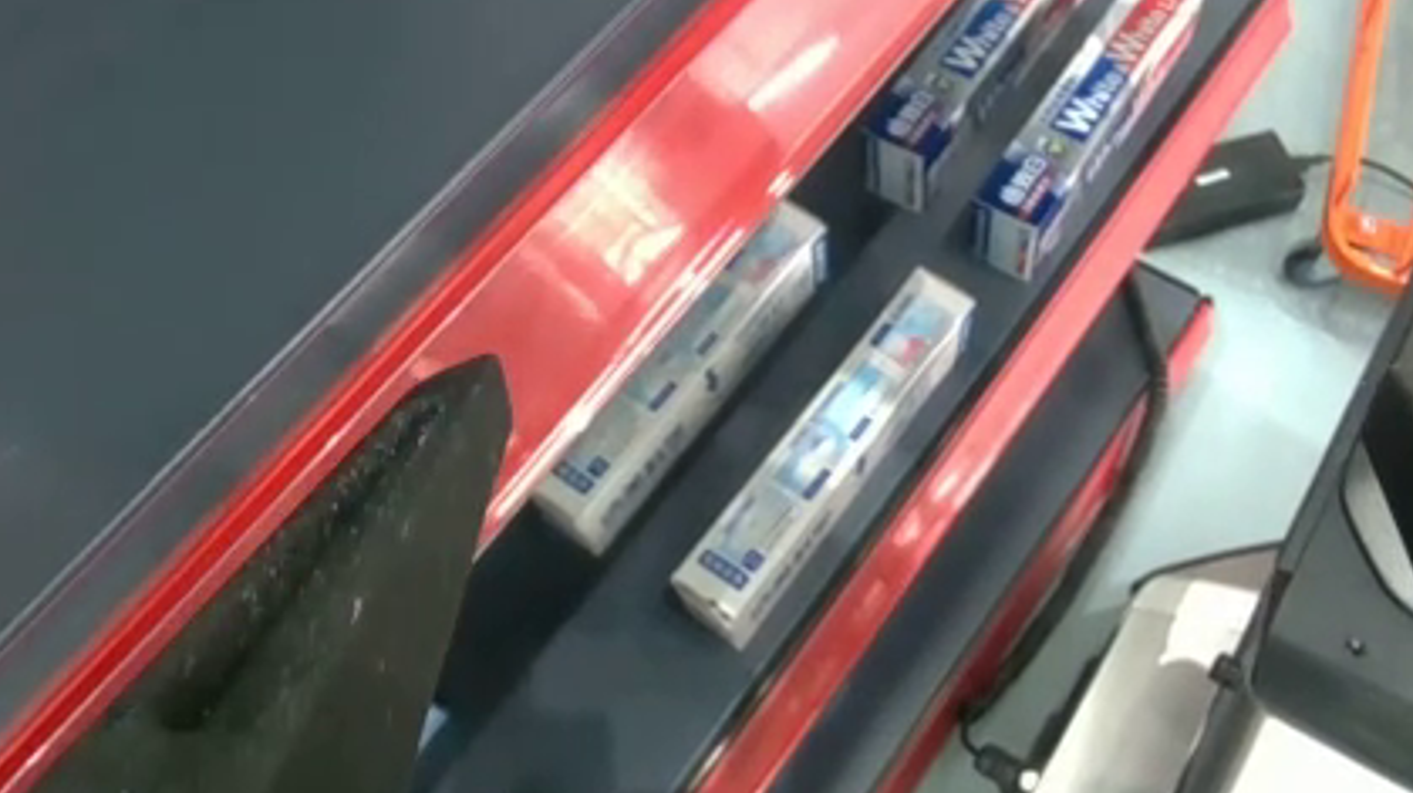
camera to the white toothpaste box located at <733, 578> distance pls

approximately 0.568 m

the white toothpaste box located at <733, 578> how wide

approximately 0.048 m

